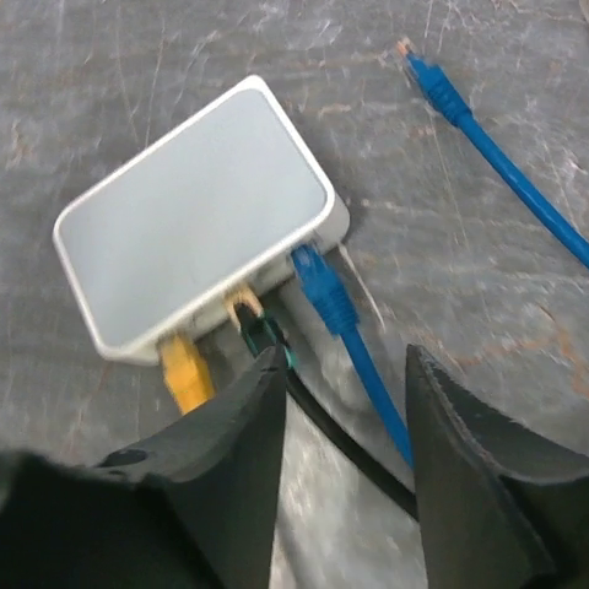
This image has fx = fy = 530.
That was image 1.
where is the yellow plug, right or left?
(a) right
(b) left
(b)
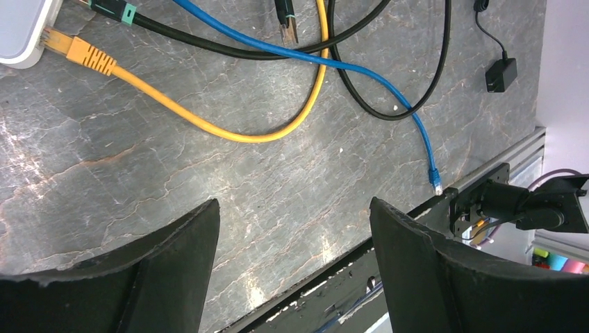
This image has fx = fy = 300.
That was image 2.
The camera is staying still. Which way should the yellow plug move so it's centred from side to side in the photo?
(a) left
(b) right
(b)
